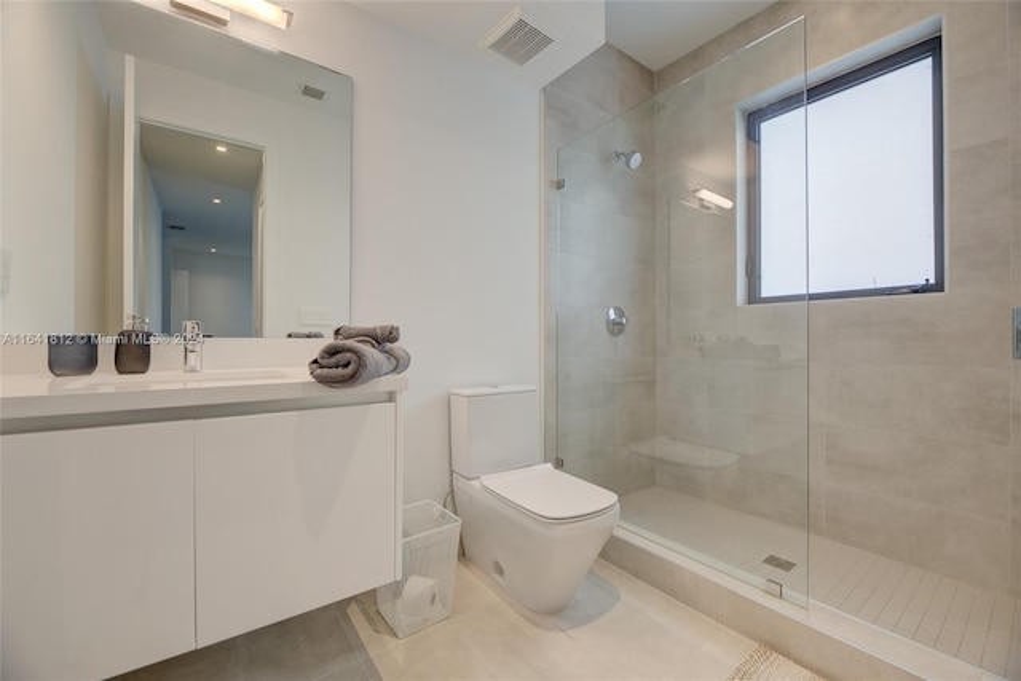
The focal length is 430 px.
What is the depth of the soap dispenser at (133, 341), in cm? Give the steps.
Opposite edges: (136, 314), (131, 374)
True size ≈ 16.6 cm
Apparent size = sqrt((136 - 131)^2 + (374 - 314)^2) = 60 px
Distance from the camera = focal length * true size / apparent size = 430 * 16.6 / 60 = 119.0 cm
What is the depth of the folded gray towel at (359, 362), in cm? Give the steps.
Opposite edges: (308, 366), (410, 359)
True size ≈ 23.9 cm
Apparent size = sqrt((410 - 308)^2 + (366 - 359)^2) = 102 px
Distance from the camera = focal length * true size / apparent size = 430 * 23.9 / 102 = 100.8 cm
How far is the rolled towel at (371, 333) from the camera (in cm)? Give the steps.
Opposite edges: (333, 335), (400, 334)
True size ≈ 19.1 cm
Apparent size = sqrt((400 - 333)^2 + (335 - 334)^2) = 67 px
Distance from the camera = focal length * true size / apparent size = 430 * 19.1 / 67 = 122.6 cm
